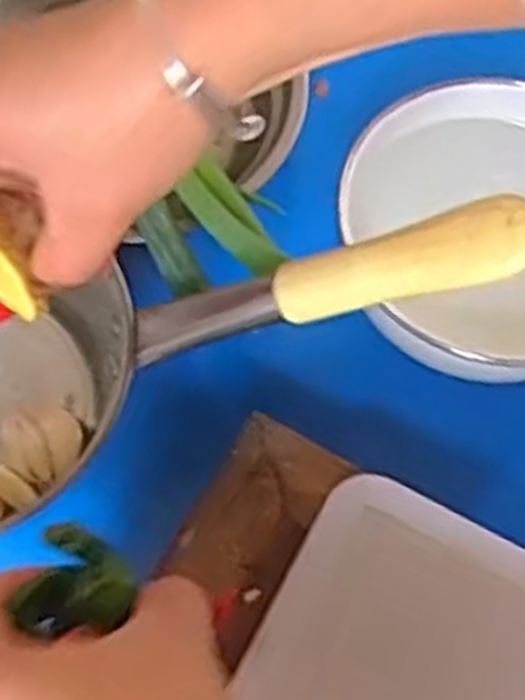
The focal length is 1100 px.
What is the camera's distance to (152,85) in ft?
1.046

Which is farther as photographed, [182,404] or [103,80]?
[182,404]

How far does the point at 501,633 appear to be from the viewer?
42.1cm

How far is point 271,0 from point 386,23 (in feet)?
0.113

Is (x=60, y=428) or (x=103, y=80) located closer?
(x=103, y=80)

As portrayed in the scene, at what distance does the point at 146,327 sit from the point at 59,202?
109mm

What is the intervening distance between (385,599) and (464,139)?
9.04 inches

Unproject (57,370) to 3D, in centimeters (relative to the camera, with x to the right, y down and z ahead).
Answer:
(-9.5, 0.9, 50.6)

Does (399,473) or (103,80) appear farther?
(399,473)

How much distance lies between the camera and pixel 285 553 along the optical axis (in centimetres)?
44.0

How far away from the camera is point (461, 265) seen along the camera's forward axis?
0.375m

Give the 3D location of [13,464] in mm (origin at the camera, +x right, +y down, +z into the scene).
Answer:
(-111, 51, 488)

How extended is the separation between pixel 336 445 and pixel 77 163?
0.220 m

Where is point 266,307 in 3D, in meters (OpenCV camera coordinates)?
(0.001, -0.016, 0.408)

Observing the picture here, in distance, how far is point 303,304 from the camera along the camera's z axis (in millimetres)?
400

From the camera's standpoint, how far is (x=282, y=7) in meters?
0.306

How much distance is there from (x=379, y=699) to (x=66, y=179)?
0.696 feet

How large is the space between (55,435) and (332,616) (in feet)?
0.520

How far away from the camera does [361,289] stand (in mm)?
390

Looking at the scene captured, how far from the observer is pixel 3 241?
361mm

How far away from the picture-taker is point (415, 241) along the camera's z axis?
1.258 feet
